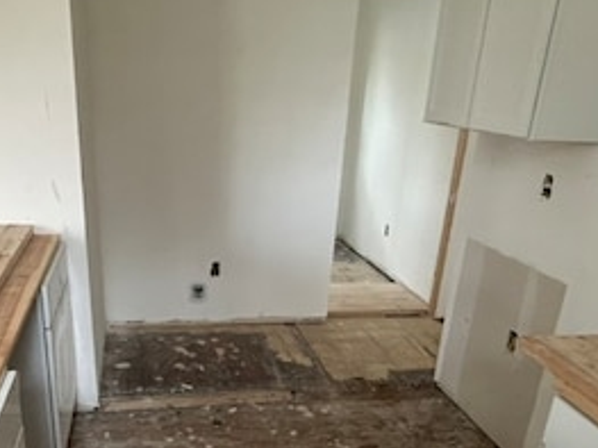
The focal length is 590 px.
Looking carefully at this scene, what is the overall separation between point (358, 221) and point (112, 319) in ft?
10.0

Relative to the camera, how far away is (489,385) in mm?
2796

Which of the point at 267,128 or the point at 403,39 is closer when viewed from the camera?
the point at 267,128

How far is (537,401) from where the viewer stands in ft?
8.10

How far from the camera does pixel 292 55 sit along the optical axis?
12.5 ft

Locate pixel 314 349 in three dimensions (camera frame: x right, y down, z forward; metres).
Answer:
(0.09, 0.81, 3.65)

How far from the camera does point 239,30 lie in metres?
3.72

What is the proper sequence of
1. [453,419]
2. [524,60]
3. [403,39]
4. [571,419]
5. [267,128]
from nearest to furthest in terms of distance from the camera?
1. [571,419]
2. [524,60]
3. [453,419]
4. [267,128]
5. [403,39]

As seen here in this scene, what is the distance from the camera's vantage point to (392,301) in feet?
15.4

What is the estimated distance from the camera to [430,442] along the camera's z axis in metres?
2.69

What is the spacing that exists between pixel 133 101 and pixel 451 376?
2414mm

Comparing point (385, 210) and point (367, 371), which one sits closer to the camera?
point (367, 371)

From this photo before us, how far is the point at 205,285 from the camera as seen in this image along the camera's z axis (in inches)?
155

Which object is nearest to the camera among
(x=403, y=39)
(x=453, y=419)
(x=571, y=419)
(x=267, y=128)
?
(x=571, y=419)

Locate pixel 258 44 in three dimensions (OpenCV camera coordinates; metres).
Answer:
(-0.26, -1.00, 3.76)

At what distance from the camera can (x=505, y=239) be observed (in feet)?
9.06

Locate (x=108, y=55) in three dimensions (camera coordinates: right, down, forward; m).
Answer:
(-1.11, -0.91, 3.55)

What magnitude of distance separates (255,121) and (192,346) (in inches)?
56.9

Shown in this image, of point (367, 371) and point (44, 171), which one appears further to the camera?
point (367, 371)

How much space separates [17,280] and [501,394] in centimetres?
213

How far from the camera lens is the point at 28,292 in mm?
1764

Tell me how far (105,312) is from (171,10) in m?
1.81

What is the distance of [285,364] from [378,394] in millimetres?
588
